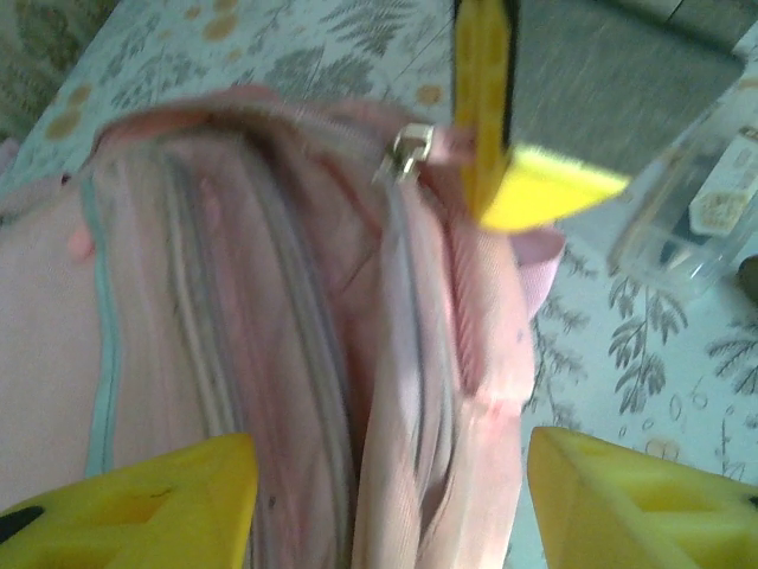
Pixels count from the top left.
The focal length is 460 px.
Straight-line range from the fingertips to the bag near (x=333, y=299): seven centimetres.
